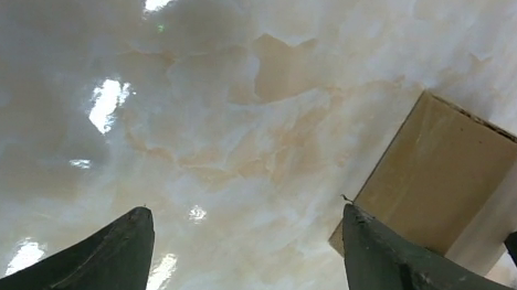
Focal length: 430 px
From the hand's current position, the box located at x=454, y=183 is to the right.
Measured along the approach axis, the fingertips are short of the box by 55 mm.
